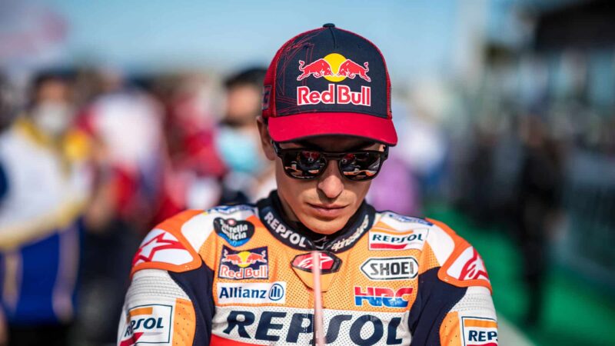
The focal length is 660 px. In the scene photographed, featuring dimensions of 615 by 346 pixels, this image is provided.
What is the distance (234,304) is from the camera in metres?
1.83

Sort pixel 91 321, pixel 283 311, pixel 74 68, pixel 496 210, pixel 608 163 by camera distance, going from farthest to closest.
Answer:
1. pixel 496 210
2. pixel 74 68
3. pixel 608 163
4. pixel 91 321
5. pixel 283 311

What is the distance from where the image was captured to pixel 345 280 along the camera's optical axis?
6.16 ft

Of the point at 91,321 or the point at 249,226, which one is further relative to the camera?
the point at 91,321

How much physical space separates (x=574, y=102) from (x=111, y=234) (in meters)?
10.8

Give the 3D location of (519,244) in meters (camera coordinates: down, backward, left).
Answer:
(0.85, -7.82, -2.49)

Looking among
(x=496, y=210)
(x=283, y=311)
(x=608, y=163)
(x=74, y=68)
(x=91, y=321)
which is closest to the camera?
(x=283, y=311)

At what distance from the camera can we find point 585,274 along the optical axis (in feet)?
30.5

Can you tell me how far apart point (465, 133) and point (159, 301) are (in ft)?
56.3

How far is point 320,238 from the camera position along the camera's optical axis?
196cm

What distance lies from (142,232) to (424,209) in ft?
34.6

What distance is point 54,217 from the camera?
4738 mm

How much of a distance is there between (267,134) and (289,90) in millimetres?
219

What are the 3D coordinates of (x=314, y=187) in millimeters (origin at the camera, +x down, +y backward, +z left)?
(40, -1861, -20)

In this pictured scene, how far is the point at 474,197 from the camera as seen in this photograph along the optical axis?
15.4 metres

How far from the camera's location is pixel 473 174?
15.8 metres

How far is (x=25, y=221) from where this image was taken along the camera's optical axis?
4578mm

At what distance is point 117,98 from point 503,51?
519 inches

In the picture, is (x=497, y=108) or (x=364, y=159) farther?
(x=497, y=108)

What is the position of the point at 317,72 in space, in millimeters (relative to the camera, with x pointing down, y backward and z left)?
(-273, -1809, -26)

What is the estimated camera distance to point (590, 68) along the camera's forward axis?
45.4ft

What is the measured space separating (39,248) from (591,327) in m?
5.91

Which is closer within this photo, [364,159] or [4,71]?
[364,159]
